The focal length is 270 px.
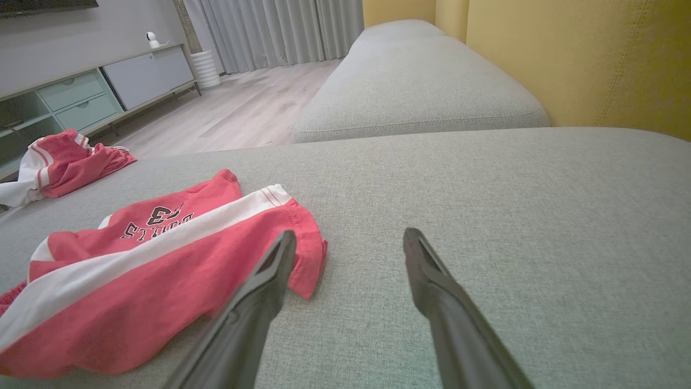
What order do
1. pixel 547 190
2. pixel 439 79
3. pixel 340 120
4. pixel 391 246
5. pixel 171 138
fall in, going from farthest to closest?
pixel 171 138 → pixel 439 79 → pixel 340 120 → pixel 547 190 → pixel 391 246

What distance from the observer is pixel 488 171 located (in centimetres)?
27.2

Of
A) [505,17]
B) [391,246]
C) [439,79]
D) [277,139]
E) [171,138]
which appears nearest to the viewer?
[391,246]

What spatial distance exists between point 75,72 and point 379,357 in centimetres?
247.3

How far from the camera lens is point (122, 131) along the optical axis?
2.15 meters

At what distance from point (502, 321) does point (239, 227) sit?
186 millimetres

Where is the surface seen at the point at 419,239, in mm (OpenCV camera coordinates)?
(27, 9, 98)

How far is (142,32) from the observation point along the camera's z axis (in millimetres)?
2385

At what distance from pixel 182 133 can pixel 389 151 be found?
1.97m

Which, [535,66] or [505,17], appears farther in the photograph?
[505,17]

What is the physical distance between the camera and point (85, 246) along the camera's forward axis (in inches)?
7.91

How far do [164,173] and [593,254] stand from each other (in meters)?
0.50

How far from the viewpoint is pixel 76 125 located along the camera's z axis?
1.64m

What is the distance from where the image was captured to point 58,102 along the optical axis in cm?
153.3

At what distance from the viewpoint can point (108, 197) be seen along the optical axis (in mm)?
359

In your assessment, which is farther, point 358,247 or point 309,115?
point 309,115

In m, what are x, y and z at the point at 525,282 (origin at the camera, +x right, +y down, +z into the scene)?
(0.117, 0.043, 0.172)

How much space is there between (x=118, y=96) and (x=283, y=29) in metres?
2.13

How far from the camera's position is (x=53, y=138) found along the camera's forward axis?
0.39 metres

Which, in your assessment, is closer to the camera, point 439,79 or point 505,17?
point 439,79

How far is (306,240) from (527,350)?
15.0 cm

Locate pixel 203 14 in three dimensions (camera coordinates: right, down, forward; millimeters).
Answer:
(-1768, -2512, 3203)

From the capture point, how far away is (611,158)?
0.27 meters
